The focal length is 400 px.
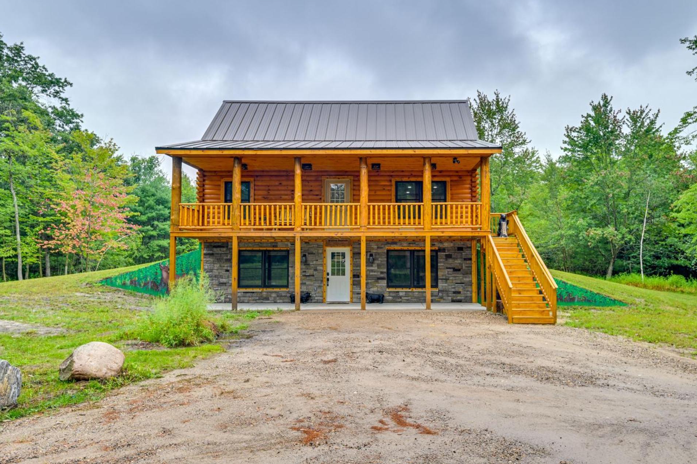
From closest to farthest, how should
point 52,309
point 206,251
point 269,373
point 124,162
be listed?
point 269,373
point 52,309
point 206,251
point 124,162

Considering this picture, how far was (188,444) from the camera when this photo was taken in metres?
3.46

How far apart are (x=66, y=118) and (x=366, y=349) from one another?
28.6m

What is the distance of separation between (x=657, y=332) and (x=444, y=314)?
497cm

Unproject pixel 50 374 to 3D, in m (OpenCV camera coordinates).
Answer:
(-4.13, 1.98, 5.47)

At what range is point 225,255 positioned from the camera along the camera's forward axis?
14.7 metres

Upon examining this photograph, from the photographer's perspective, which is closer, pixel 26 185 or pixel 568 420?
pixel 568 420

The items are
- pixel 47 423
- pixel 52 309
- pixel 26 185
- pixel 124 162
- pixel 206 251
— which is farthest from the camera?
pixel 124 162

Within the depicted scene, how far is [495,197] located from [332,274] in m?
16.5

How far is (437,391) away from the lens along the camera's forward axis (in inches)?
195

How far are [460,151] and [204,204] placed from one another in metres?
8.26

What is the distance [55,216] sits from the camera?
71.3 ft

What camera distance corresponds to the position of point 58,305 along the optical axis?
11596 millimetres

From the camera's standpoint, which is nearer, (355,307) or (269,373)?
(269,373)

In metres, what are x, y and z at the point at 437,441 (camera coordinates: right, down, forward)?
(0.78, 1.83, 3.50)

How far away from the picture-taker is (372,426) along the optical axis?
3.84 metres

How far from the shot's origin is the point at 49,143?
22.7 meters

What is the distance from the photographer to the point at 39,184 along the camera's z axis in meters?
21.4

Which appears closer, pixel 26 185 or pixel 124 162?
pixel 26 185

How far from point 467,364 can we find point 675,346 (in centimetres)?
500

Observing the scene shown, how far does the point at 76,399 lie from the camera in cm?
460

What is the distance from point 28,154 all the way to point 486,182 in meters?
22.8

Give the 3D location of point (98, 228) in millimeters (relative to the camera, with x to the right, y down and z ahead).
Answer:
(-13202, -207, 20856)
